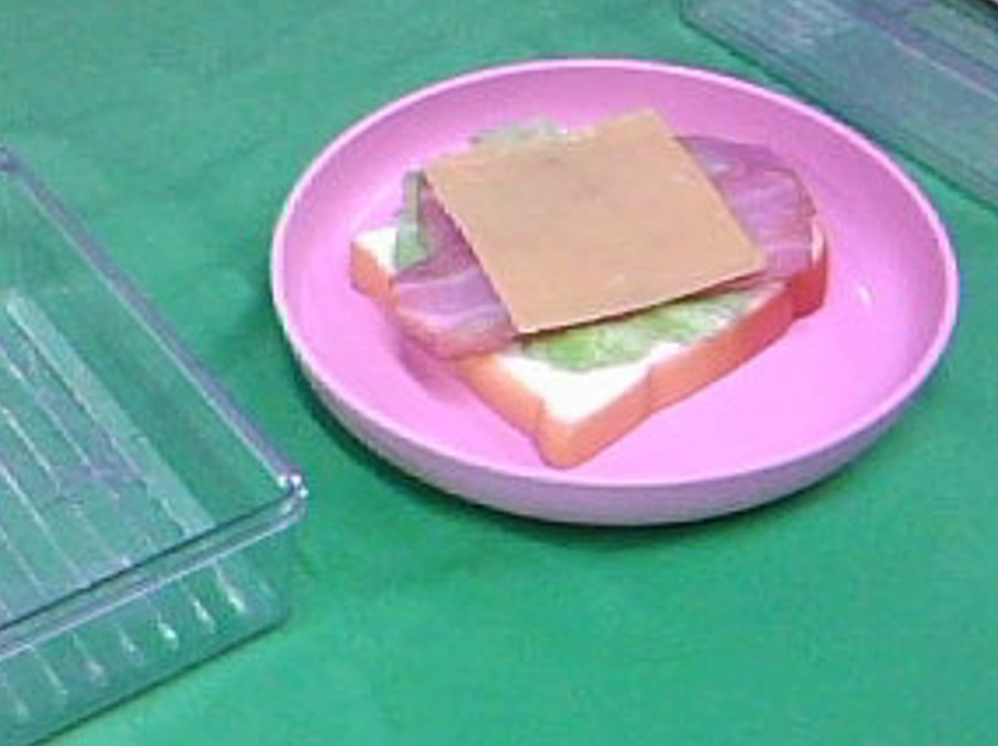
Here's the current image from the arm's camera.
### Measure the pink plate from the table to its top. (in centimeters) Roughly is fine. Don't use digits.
three centimetres

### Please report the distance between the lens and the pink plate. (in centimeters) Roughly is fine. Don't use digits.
fifty-two centimetres

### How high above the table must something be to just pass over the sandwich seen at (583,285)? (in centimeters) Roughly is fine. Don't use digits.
four centimetres

